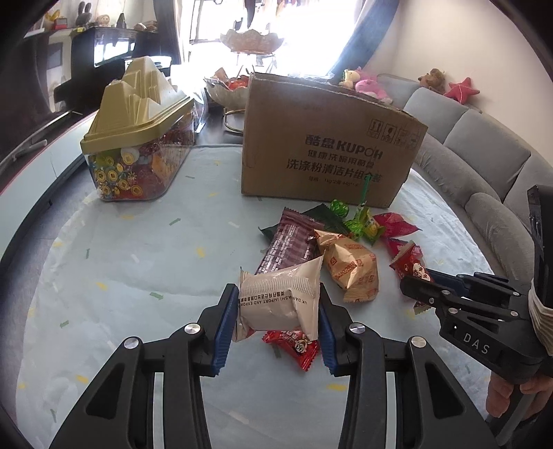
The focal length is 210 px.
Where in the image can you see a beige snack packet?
[280, 297]

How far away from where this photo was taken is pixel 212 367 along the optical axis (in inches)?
2.41

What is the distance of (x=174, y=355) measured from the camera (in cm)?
5.8

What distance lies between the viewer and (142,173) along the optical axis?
0.22 m

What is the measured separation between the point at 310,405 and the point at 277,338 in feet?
0.20

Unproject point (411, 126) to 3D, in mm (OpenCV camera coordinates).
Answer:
(170, -134, 198)

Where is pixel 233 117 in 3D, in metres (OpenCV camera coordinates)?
(-0.111, -0.317, 0.506)

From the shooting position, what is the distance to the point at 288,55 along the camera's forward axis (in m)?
2.85

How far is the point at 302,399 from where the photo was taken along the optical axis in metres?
0.12

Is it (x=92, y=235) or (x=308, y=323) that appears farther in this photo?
(x=92, y=235)

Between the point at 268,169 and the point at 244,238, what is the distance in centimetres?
8.8

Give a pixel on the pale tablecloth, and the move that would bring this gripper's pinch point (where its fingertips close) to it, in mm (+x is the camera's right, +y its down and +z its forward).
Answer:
(121, 259), offset (-157, -9, 47)

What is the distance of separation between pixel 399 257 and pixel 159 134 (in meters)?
0.31

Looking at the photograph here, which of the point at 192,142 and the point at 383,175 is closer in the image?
the point at 383,175

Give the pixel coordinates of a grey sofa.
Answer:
(484, 166)

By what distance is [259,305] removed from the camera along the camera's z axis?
0.346 feet

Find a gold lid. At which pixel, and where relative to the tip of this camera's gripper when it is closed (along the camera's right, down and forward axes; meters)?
(138,138), offset (-0.149, -0.141, 0.051)

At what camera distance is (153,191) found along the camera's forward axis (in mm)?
243

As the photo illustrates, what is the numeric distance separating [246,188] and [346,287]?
17.4 centimetres

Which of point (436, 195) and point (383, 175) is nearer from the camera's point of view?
point (383, 175)

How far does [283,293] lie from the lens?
10.3cm
